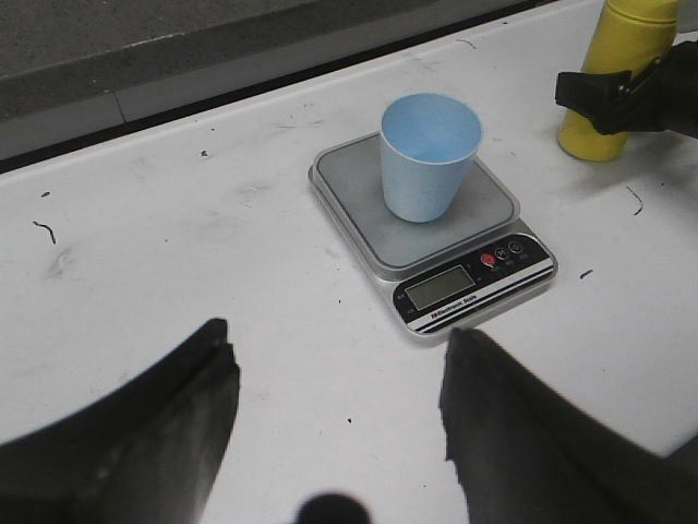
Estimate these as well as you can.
physical length of the pale blue cup (cm): 10
the pale blue cup width (real) (cm): 7
